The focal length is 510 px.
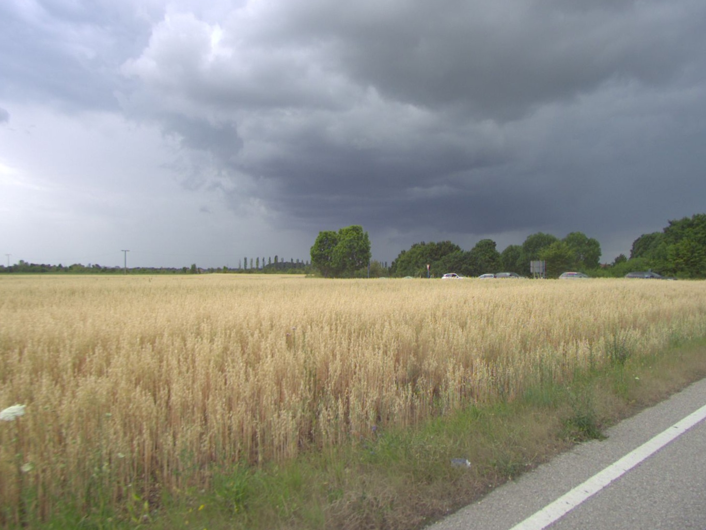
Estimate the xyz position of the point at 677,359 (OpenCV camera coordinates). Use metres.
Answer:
(4.71, 1.32, 7.87)

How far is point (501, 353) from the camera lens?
7.29 m

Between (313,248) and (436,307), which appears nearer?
(436,307)

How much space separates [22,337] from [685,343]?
996 centimetres

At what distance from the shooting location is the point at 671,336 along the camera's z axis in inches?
386

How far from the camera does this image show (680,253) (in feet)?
254

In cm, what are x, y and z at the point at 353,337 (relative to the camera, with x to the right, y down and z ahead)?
(-1, 84, 621)

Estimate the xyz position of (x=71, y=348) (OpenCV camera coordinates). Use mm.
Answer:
(-2393, 686, 4173)

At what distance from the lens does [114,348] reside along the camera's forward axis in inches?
179

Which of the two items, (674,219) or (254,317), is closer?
(254,317)

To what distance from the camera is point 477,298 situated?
913 cm

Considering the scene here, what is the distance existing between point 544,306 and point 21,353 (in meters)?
8.31

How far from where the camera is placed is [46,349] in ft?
13.5

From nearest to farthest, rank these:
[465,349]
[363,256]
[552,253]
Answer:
[465,349]
[363,256]
[552,253]

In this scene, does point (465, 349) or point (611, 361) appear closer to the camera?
point (465, 349)

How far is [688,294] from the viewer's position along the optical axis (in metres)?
15.7

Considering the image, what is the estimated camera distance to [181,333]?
523 cm

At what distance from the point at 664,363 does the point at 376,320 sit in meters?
4.42

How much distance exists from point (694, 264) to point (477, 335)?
83.3 metres

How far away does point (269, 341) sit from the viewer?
5407mm

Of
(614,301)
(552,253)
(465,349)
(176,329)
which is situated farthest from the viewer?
(552,253)

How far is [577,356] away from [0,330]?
7215 millimetres

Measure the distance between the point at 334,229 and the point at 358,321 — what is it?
7333 centimetres
